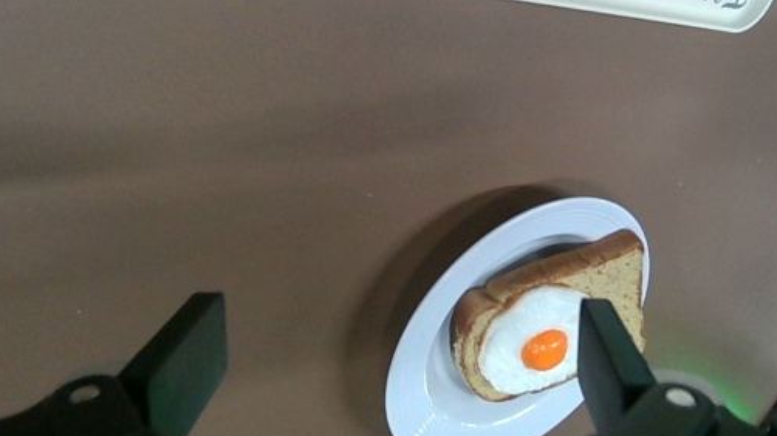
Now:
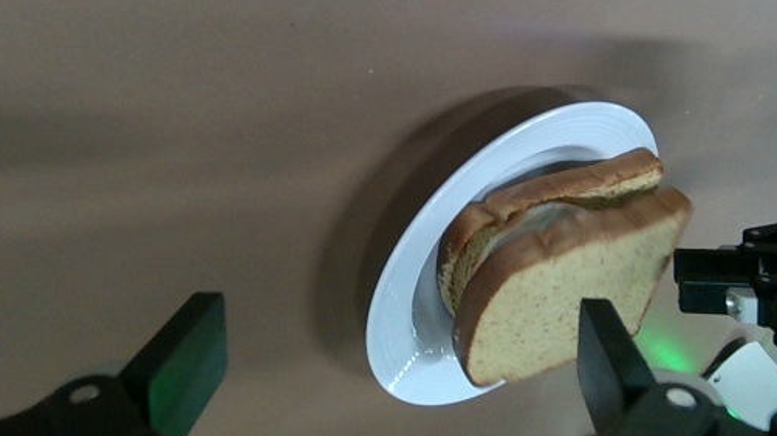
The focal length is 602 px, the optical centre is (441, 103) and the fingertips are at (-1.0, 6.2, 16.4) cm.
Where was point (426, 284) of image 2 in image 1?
[438, 359]
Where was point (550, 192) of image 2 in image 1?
[541, 276]
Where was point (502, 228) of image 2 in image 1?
[501, 310]
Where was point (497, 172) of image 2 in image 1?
[493, 260]
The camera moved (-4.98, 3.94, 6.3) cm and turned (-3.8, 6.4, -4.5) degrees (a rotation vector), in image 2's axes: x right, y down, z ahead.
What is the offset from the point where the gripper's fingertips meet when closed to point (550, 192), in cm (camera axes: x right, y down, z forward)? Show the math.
In image 1: (541, 276)
Lens distortion: small
With the camera's turn undone = (541, 276) rotated by (3.8, -6.4, 4.5) degrees = (460, 236)
Disparity in x = 460 − 550 = -90 px
Pixels from centre = 460 − 441 = 19 px
Depth = (focal length × move right − pixels from centre × move ahead) ÷ disparity = (602 × (-4.98) − 19 × 6.3) ÷ (-90) = (-2997.96 − 119.7) ÷ (-90) = -3117.66 ÷ (-90) = 34.6 cm
Right of the camera = (x − centre x) × depth ÷ focal length = (550 − 441) × 34.6 ÷ 602 = 6.3 cm
Down from the camera = (y − centre y) × depth ÷ focal length = (192 − 103) × 34.6 ÷ 602 = 5.1 cm
Offset = (right, down, depth) − fingertips = (6.3, 5.1, 34.6) − (-1.0, 6.2, 16.4) = (7.3, -1.1, 18.2) cm
Would closing now pinch that exact spot? no
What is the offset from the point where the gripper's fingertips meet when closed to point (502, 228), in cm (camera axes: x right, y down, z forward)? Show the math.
In image 1: (501, 310)
Lens distortion: small
With the camera's turn undone = (501, 310) rotated by (3.8, -6.4, 4.5) degrees = (419, 267)
Disparity in x = 419 − 502 = -83 px
Pixels from centre = 419 − 441 = -22 px
Depth = (focal length × move right − pixels from centre × move ahead) ÷ disparity = (602 × (-4.98) − (-22) × 6.3) ÷ (-83) = (-2997.96 − (-138.6)) ÷ (-83) = -2859.36 ÷ (-83) = 34.5 cm
Right of the camera = (x − centre x) × depth ÷ focal length = (502 − 441) × 34.5 ÷ 602 = 3.5 cm
Down from the camera = (y − centre y) × depth ÷ focal length = (228 − 103) × 34.5 ÷ 602 = 7.2 cm
Offset = (right, down, depth) − fingertips = (3.5, 7.2, 34.5) − (-1.0, 6.2, 16.4) = (4.5, 1.0, 18.1) cm
Would closing now pinch that exact spot? no
